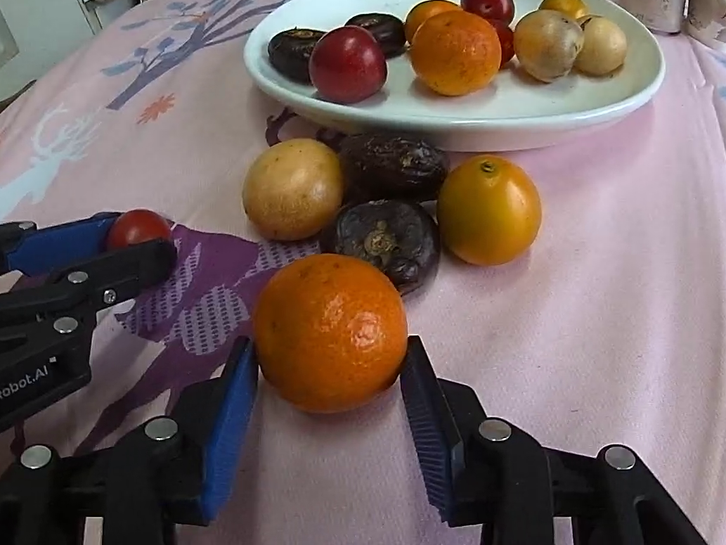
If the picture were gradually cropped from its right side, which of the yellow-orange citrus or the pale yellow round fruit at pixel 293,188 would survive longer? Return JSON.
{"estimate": "the pale yellow round fruit"}
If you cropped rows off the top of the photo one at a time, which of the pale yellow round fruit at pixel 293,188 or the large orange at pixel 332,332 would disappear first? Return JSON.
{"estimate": "the pale yellow round fruit"}
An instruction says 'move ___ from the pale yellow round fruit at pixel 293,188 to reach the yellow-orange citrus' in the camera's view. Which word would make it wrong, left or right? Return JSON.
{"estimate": "left"}
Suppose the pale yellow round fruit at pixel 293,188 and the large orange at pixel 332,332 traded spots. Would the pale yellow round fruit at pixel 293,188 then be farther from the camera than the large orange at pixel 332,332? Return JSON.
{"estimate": "no"}
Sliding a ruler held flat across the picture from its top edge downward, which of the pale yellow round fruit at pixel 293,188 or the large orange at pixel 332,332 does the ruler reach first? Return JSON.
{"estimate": "the pale yellow round fruit"}
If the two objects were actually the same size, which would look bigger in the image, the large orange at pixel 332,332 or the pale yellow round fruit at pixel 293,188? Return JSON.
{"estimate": "the large orange"}
